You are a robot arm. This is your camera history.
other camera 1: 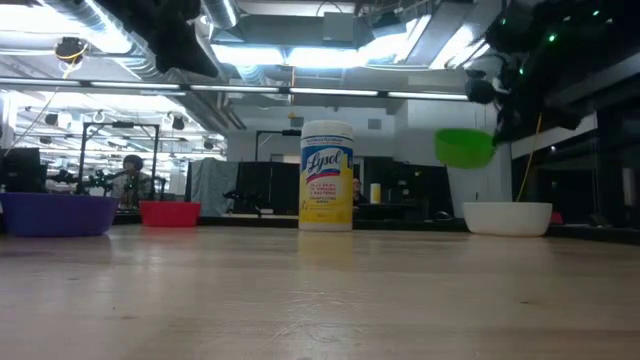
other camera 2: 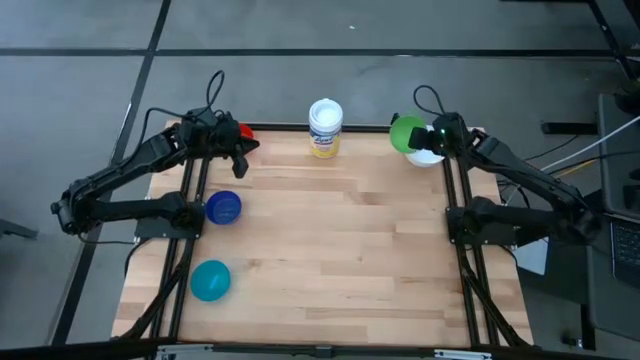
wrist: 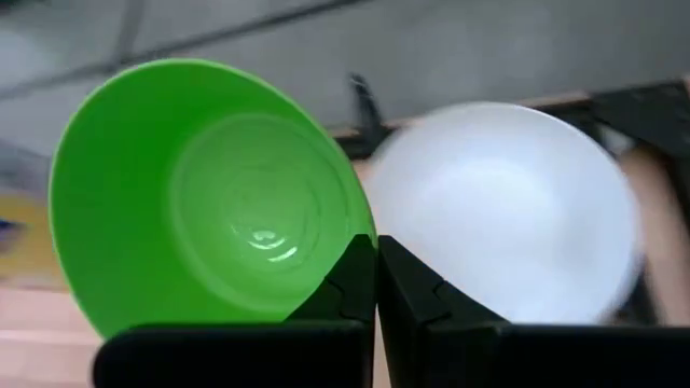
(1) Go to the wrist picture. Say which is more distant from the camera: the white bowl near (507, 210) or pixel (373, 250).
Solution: the white bowl near (507, 210)
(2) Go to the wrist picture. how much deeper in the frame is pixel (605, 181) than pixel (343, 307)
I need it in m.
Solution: 0.145 m
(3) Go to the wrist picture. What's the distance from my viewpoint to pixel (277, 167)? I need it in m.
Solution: 0.140 m
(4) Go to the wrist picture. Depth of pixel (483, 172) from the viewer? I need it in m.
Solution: 0.251 m
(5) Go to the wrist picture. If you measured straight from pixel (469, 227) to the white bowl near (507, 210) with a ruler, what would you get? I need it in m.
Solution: 0.028 m
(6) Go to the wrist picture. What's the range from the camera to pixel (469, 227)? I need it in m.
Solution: 0.250 m
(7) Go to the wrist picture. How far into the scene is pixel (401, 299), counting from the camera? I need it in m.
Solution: 0.073 m
